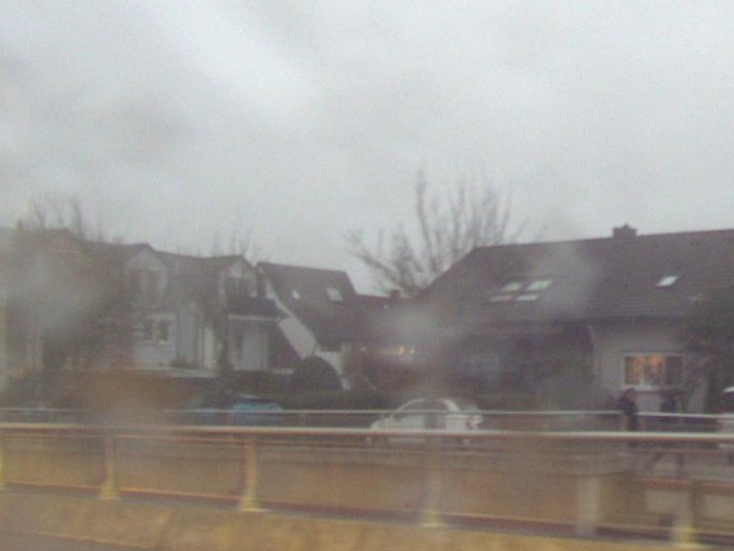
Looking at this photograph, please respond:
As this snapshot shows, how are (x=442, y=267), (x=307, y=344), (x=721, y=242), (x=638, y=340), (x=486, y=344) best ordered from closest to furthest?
(x=442, y=267)
(x=638, y=340)
(x=721, y=242)
(x=486, y=344)
(x=307, y=344)

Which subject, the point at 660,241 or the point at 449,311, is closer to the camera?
the point at 449,311

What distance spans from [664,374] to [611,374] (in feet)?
6.95

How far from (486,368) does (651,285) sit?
7.05 m

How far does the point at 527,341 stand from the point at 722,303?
462 inches

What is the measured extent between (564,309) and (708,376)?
347 inches

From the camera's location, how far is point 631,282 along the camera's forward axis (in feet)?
135

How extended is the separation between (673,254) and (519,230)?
23.7m

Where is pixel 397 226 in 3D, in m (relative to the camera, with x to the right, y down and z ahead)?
(0.61, -0.86, 20.62)

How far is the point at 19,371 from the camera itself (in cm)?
4606

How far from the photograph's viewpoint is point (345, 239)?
2144 cm

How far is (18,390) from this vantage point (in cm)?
4293

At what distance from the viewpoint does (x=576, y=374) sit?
126 ft

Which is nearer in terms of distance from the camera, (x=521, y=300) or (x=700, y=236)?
(x=521, y=300)

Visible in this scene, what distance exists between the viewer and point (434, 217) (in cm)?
2034

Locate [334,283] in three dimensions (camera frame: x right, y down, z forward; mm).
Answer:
(-2101, 619, 80934)

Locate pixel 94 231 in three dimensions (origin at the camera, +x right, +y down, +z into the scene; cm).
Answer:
(-1179, -182, 5022)

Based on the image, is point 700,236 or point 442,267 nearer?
point 442,267

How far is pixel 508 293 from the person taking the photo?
20.7 meters

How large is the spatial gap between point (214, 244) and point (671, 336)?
1926 cm

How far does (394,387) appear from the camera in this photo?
1367 inches

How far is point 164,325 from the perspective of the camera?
195 ft

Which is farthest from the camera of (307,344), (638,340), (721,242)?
(307,344)
